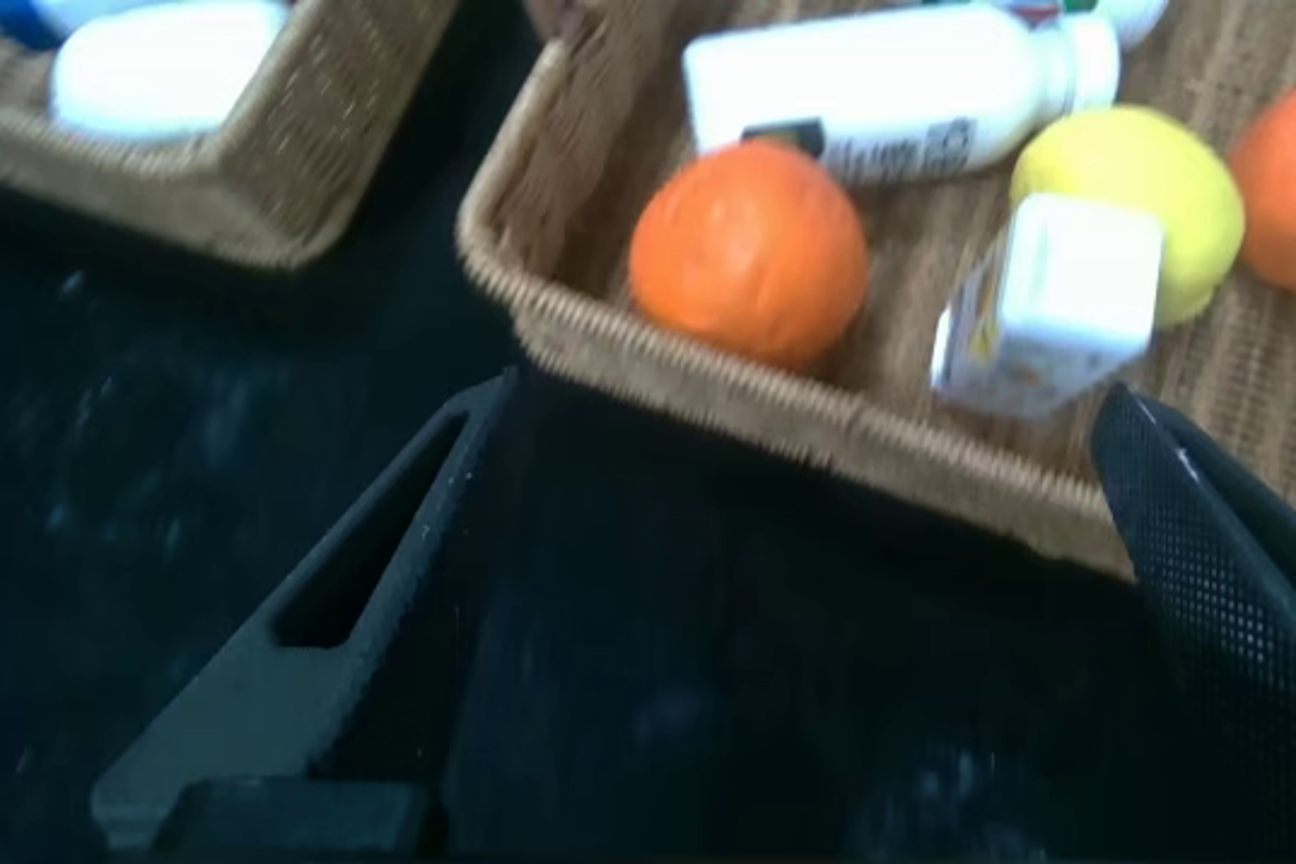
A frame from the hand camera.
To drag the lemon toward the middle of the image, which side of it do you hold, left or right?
Left.
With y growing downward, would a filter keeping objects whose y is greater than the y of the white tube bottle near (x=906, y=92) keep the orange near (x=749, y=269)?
Yes.
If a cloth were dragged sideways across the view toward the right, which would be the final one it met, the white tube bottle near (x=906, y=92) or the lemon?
The lemon.
